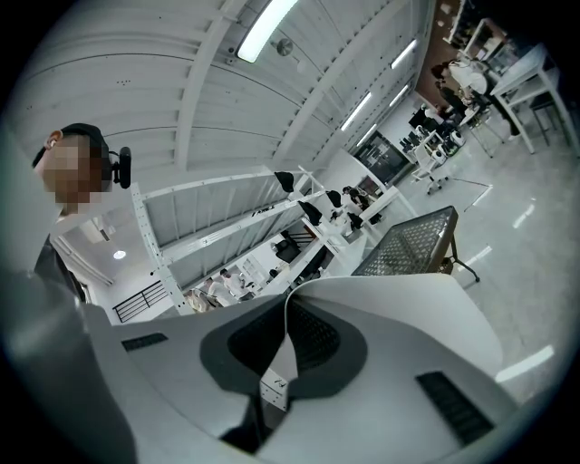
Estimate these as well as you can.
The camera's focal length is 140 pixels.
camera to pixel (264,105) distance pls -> 4.7 feet
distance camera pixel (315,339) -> 0.2 feet
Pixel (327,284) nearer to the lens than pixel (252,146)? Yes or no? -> yes
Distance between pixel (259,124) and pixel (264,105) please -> 0.9 feet
